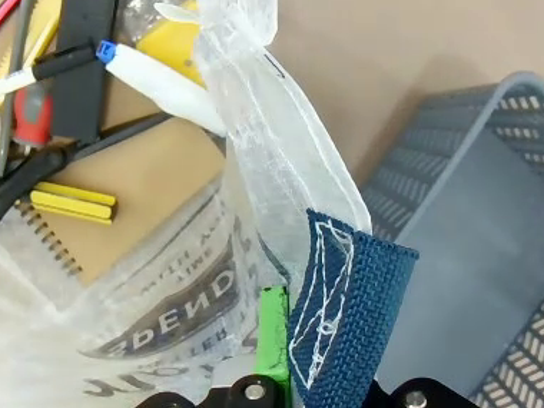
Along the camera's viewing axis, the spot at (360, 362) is 9.6 cm out.
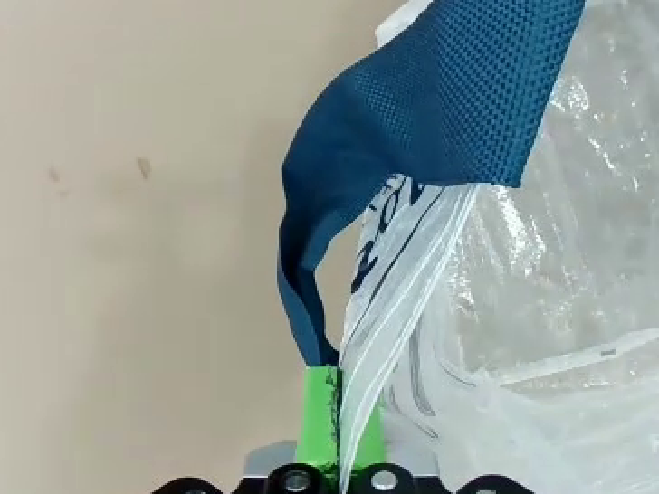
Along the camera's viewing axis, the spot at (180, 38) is 39.1 cm out.
